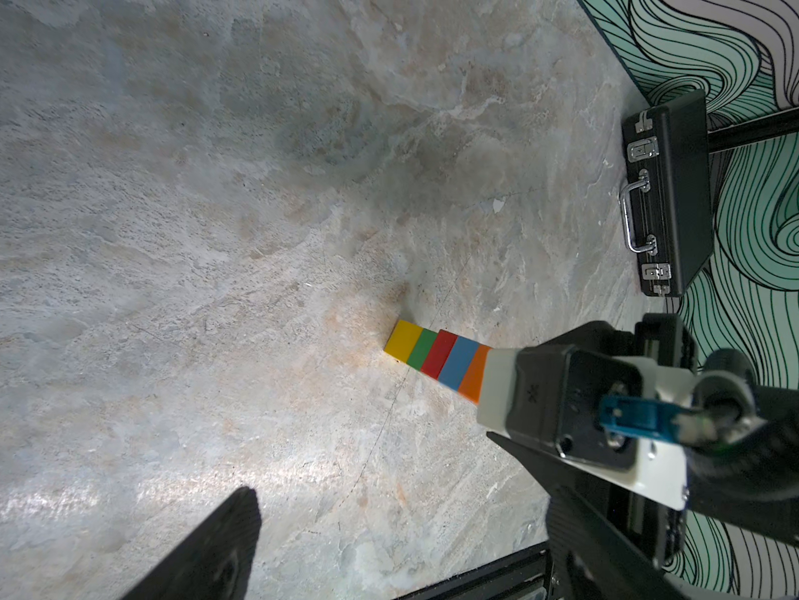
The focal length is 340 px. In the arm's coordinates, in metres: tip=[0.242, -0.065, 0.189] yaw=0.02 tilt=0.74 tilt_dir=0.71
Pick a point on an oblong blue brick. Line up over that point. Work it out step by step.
Oblong blue brick: pixel (463, 352)
Where the gripper would land: (257, 375)
Offset right in the image ≈ 0.101 m
Offset up in the image ≈ 0.021 m
Image right, in the arm's axes = (cos(yaw), sin(yaw)) = (cos(0.02), sin(0.02)) = (1.000, 0.020)
Image up, in the arm's axes = (-sin(yaw), cos(yaw)) = (-0.020, 1.000)
Move = offset right × image right + offset up × image up = 0.101 × (1.000, 0.020) + 0.021 × (-0.020, 1.000) = (0.101, 0.023) m
Goal = tip + move = (0.242, -0.065) + (0.101, 0.023) = (0.343, -0.042) m
Distance to move = √(0.101² + 0.023²) = 0.104 m
Lined up before the move (within 0.02 m)? 0.104 ≥ 0.02, so no
